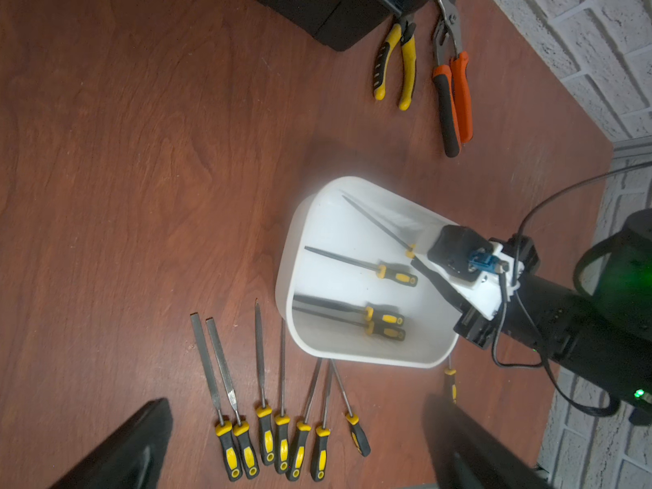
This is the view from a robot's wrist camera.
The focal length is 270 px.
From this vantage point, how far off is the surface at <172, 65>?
23.7 centimetres

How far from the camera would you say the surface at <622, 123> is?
67.1 centimetres

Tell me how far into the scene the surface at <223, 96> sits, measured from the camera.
26.0 centimetres

